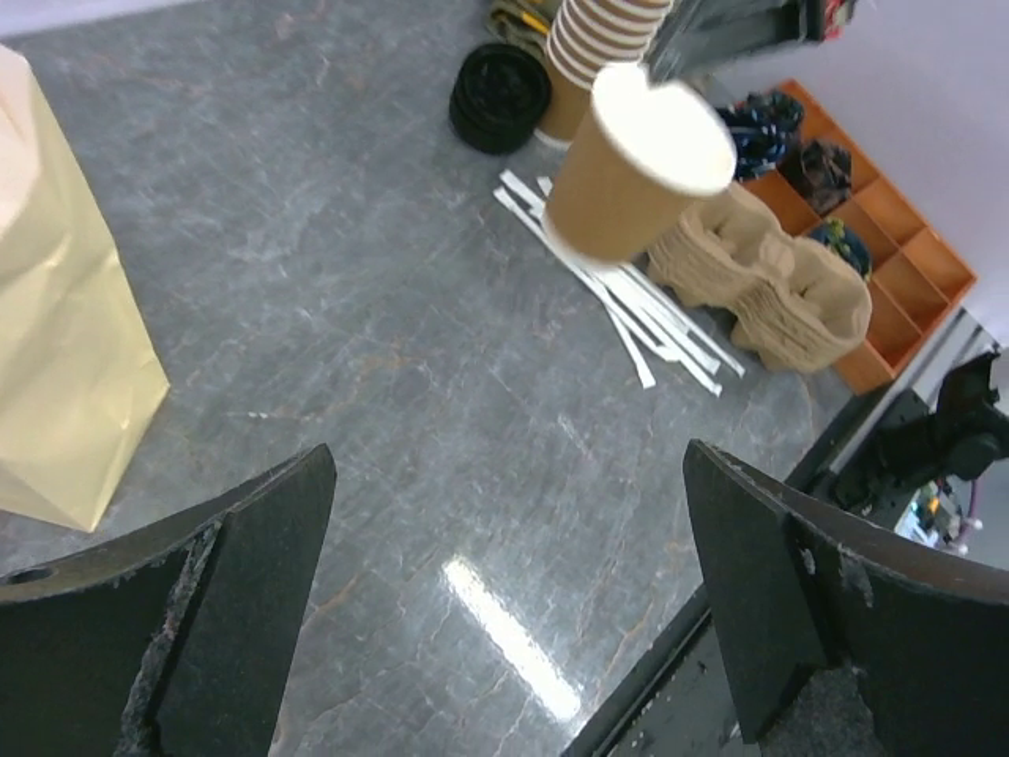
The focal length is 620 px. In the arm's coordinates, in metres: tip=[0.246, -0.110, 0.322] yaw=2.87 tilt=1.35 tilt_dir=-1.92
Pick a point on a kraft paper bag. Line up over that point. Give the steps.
Kraft paper bag: at (82, 377)
Spot straight below the gripper: (372, 606)
Gap right in the picture ≈ -0.162 m
Gap up in the picture ≈ 0.087 m
Picture right, in the arm's axes = (cos(yaw), sin(yaw)) = (cos(2.87), sin(2.87)) = (-0.963, 0.268)
Picture up, in the arm's axes = (-sin(yaw), cos(yaw)) = (-0.268, -0.963)
Move = gap right * picture right + gap up * picture up = -0.162 * (-0.963, 0.268) + 0.087 * (-0.268, -0.963) = (0.133, -0.127) m
Goal = tip + move = (0.246, -0.110) + (0.133, -0.127) = (0.379, -0.237) m
Distance to move = sqrt(0.133^2 + (-0.127)^2) = 0.184 m
Lined up before moving (within 0.02 m)? 0.184 >= 0.02, so no
